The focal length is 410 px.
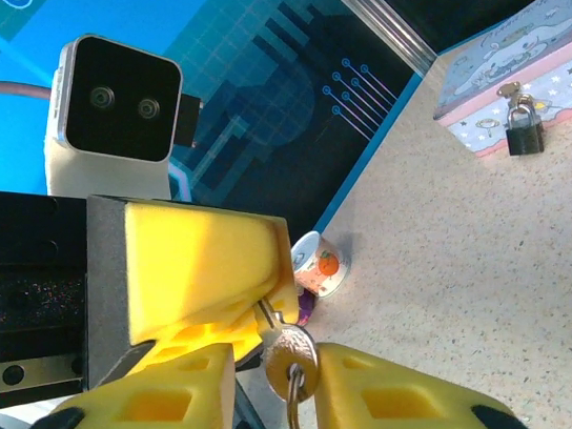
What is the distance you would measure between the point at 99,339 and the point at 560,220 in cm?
37.3

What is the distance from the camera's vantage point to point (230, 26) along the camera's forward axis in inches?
29.71

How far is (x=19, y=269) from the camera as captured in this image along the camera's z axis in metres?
0.125

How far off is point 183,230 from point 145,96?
86 mm

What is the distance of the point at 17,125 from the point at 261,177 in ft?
1.378

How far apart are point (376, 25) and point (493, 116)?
1.577ft

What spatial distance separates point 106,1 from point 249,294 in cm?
76.0

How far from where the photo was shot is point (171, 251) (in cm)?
9.5

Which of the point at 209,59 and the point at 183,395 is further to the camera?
the point at 209,59

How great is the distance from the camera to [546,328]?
305 millimetres

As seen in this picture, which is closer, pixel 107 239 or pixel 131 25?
pixel 107 239

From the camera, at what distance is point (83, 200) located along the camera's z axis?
14.2 centimetres

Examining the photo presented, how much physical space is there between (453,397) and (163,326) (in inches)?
2.36

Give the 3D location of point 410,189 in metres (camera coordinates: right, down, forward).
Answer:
(0.174, -0.035, 0.585)

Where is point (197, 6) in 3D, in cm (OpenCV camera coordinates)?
(-16.1, -37.7, 73.3)

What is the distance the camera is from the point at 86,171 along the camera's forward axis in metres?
0.153

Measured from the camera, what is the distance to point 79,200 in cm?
14.1

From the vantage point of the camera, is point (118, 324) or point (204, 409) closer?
point (204, 409)

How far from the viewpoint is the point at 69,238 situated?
13.6cm

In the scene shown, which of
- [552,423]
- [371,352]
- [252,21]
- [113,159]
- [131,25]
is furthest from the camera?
[252,21]

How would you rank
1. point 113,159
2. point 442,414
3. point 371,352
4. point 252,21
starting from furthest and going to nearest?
point 252,21, point 371,352, point 113,159, point 442,414

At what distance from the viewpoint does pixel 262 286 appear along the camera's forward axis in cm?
9.2

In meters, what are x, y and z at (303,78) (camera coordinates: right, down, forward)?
(0.033, -0.267, 0.805)
